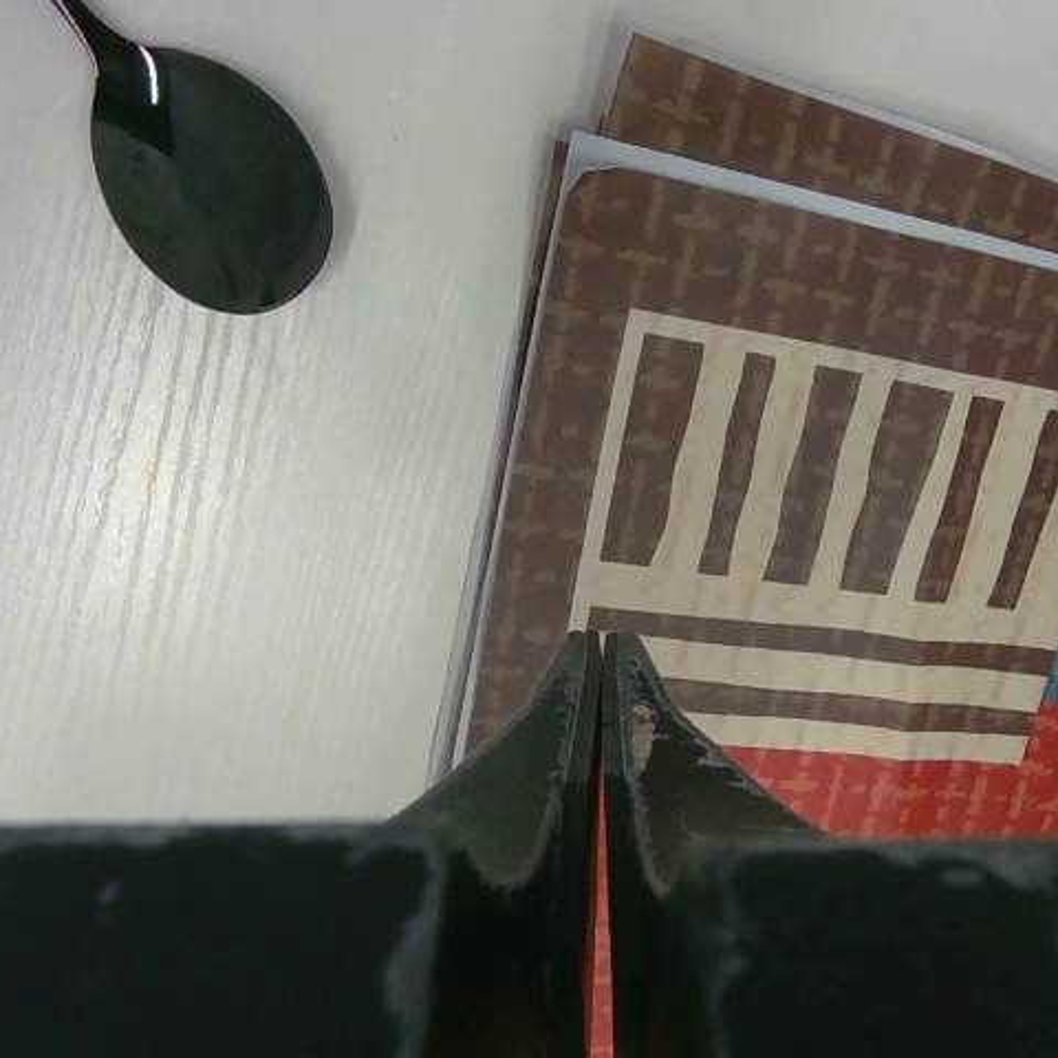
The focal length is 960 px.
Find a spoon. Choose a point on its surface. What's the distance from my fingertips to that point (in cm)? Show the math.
Where the fingertips would meet: at (602, 651), depth: about 14.9 cm
Spoon: at (212, 186), depth: about 17.8 cm
Forward = object depth - fingertip depth = 17.8 - 14.9 = 2.9 cm
Right of the fingertips: about -7.3 cm
Down from the fingertips: about -8.3 cm
Distance = sqrt(forward^2 + right^2 + down^2) = sqrt(2.9^2 + (-7.3)^2 + (-8.3)^2) = 11.4 cm
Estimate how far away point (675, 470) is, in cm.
22.5
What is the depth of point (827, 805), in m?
0.27
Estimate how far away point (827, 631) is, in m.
0.25
